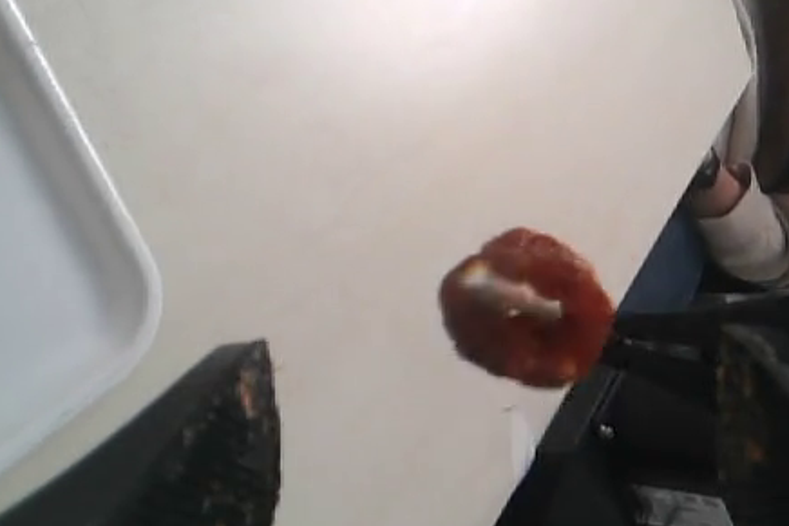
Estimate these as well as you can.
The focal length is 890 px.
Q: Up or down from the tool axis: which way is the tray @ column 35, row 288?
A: down
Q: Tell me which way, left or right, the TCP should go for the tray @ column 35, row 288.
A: left
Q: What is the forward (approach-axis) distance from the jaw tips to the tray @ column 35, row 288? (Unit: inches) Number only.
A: 6.8
